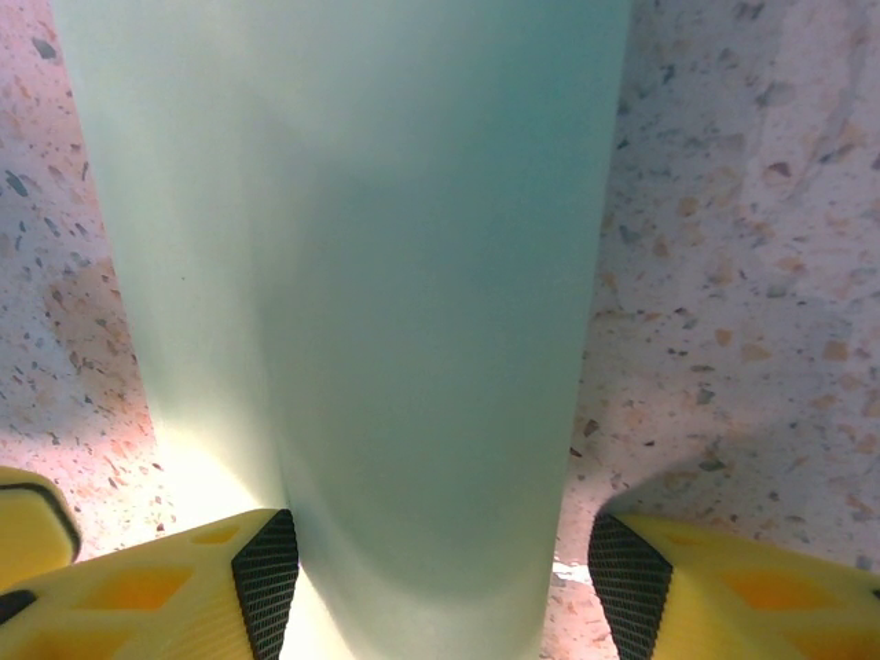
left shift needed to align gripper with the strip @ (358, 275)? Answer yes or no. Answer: Yes.
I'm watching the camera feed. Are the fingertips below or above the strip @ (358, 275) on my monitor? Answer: Below.
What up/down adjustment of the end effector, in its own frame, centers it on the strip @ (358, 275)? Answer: Up by 1.7 in.
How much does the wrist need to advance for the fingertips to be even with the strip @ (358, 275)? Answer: 0.4 in.
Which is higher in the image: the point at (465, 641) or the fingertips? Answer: The fingertips.
